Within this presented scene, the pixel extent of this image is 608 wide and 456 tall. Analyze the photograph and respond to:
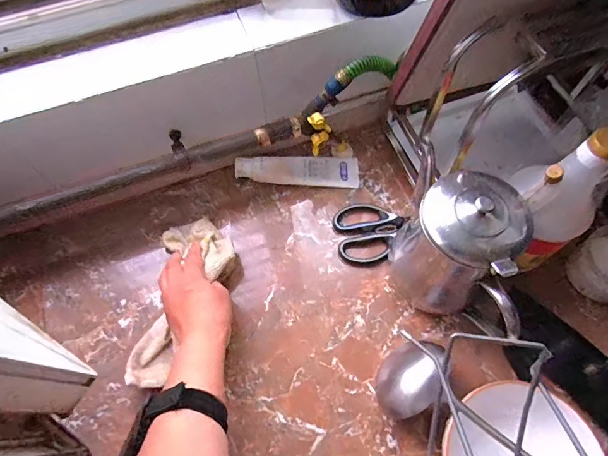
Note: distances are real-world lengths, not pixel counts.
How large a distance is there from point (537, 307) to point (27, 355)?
52.1 centimetres

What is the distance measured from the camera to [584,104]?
495mm

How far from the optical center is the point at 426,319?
47.8 centimetres

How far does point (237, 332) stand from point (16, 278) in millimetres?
310

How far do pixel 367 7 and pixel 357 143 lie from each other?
18.7 cm

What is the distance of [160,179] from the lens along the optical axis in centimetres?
54.2

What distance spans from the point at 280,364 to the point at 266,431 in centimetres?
7.2

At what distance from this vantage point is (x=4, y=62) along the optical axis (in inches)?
17.68

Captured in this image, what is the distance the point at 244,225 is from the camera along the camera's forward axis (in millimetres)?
547

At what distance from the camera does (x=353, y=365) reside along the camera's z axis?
1.492 ft

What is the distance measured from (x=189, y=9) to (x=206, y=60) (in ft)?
0.266

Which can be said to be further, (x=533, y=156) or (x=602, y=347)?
(x=533, y=156)

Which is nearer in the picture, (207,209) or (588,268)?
(588,268)

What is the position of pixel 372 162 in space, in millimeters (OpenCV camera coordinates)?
(103, -98, 581)

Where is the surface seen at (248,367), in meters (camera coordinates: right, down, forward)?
(-0.066, 0.166, 0.458)

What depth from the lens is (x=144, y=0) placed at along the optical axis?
1.503ft

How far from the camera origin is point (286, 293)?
49.6cm

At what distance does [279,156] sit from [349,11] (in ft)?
0.669

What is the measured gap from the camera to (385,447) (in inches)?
16.42

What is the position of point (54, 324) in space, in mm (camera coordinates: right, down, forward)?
(-316, 123, 487)
